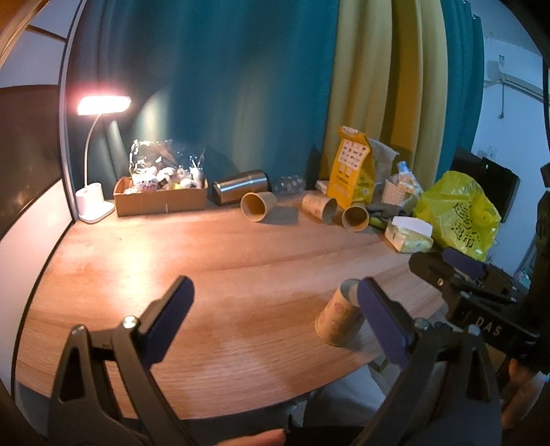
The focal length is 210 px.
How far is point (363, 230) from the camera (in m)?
0.56
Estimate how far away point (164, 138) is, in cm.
49.3
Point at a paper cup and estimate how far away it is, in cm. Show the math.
Location: (256, 205)
Opposite edges: (245, 216), (267, 191)
Apparent size = √((267 − 245)² + (216 − 191)²) = 33 px
True size ≈ 8.5 cm
Distance from the camera = focal length × true size ÷ apparent size = 210 × 8.5 ÷ 33 = 54.1 cm
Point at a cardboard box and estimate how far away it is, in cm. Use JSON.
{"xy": [159, 202], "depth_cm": 47.4}
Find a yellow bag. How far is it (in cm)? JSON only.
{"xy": [352, 174], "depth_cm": 60.1}
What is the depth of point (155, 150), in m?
0.47
